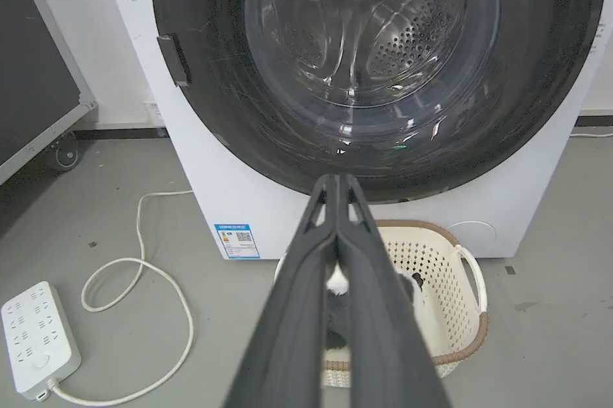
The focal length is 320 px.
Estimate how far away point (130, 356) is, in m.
0.555
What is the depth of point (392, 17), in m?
0.407
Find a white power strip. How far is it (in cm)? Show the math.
Location: (45, 358)
Opposite edges: (8, 353), (70, 331)
Apparent span = sqrt((70 - 8)^2 + (353 - 331)^2) = 66 px
Real span ≈ 11.2 cm
Depth = focal length * real span / apparent span = 320 * 11.2 / 66 = 54.3 cm
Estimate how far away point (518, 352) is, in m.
0.532
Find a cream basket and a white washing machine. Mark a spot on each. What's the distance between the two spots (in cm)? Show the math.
Cream basket: pixel (424, 250), depth ≈ 58.1 cm
White washing machine: pixel (384, 60), depth ≈ 44.3 cm
Gap in the image plane ≈ 31.6 cm
Depth gap = 58.1 - 44.3 = 13.8 cm
Distance = sqrt(gap in the image plane^2 + depth gap^2) = sqrt(31.6^2 + 13.8^2) = 34.5 cm
